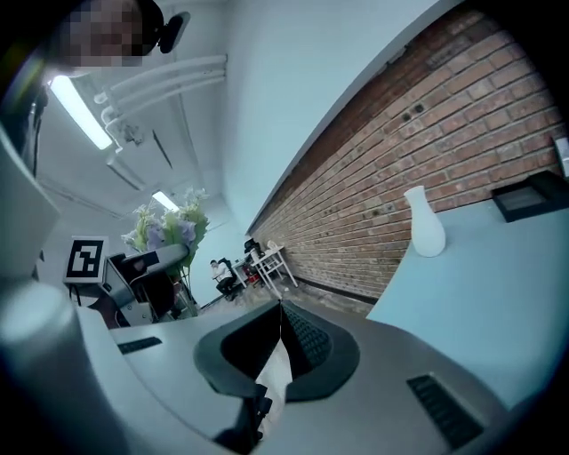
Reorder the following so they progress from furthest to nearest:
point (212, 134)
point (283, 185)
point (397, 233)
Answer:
point (212, 134) > point (283, 185) > point (397, 233)

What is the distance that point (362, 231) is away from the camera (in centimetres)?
86.0

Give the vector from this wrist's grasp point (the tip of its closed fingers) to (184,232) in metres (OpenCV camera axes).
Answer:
(-0.162, -0.056, 0.092)

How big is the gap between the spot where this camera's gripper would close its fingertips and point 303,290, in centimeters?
210.1

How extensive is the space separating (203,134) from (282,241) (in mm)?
2328

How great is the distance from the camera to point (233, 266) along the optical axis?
11.931ft

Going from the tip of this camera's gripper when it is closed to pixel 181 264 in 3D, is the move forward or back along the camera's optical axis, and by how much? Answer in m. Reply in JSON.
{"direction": "forward", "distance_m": 0.090}

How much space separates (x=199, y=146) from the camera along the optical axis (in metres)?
2.003

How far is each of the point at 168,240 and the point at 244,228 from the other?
3634mm

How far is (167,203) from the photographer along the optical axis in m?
2.561

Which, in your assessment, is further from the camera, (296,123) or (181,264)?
(296,123)

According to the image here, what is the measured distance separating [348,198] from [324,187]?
0.714ft

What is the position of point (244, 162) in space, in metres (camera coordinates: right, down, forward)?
(-0.498, -0.932, 1.577)

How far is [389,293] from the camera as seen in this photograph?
0.286m

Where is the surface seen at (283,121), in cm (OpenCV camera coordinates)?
(-0.2, -76.5, 75.1)

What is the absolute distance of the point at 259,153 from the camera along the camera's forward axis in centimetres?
120.3

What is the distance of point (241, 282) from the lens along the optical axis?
363.7 centimetres

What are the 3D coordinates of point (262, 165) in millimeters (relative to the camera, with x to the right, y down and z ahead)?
(-212, -700, 1274)

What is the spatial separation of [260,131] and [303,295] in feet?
6.791

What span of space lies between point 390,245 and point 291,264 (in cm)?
180.9

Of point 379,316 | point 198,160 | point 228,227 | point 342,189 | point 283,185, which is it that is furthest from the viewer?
point 228,227

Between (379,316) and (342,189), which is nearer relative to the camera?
(379,316)

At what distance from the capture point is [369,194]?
0.694m

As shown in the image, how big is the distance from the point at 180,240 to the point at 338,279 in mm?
1486

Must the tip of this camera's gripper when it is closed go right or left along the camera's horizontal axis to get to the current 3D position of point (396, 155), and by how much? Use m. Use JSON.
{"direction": "right", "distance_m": 0.542}

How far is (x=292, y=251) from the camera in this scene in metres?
2.039

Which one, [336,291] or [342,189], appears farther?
[336,291]
